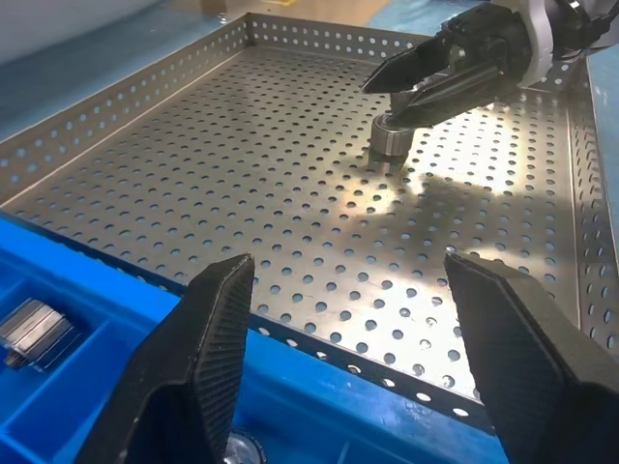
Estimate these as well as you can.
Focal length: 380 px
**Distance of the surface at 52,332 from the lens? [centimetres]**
17.1 centimetres

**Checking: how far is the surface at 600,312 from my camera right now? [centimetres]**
19.6 centimetres

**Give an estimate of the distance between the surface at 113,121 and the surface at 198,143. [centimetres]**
9.1 centimetres

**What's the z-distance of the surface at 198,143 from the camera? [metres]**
0.348 metres

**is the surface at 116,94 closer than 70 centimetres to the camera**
Yes

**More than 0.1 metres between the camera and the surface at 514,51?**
Yes

